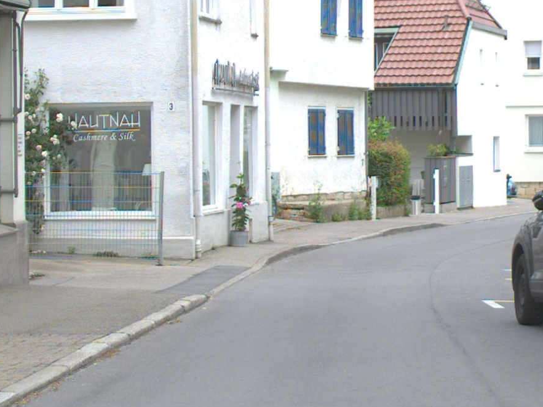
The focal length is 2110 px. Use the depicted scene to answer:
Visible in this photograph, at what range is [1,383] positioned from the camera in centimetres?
1376

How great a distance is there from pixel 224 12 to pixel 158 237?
13.6ft

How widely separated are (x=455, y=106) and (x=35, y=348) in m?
48.0

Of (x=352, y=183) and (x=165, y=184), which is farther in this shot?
(x=352, y=183)

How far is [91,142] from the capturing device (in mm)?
31308

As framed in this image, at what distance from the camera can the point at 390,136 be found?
55.1m

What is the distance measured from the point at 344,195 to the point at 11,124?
2596 cm

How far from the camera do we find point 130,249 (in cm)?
3101

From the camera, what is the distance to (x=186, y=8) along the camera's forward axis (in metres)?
30.9

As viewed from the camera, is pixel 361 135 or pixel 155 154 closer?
pixel 155 154

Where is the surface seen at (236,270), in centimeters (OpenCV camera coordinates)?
(-49, 94, 2939)

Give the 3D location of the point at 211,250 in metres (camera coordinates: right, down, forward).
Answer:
(-0.87, 0.68, 31.01)

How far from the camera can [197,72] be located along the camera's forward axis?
30.9 m

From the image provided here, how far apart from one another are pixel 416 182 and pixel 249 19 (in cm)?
2130

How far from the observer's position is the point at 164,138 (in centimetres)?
3786

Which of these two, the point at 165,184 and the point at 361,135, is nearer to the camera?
the point at 165,184

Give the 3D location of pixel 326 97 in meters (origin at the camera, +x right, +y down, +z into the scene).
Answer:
(1.27, -2.43, 48.56)

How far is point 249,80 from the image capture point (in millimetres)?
34109

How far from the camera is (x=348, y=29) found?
48848mm

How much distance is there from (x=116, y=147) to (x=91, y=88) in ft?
4.11

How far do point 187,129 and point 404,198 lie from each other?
23.7m
